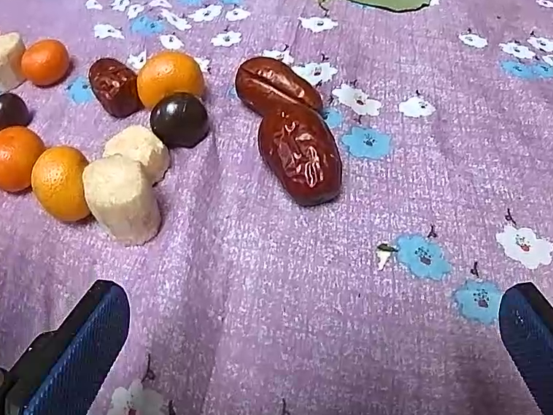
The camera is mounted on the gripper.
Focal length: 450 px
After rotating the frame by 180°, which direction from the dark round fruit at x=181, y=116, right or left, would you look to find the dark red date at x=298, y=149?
left

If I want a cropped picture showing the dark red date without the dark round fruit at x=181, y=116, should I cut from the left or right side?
left

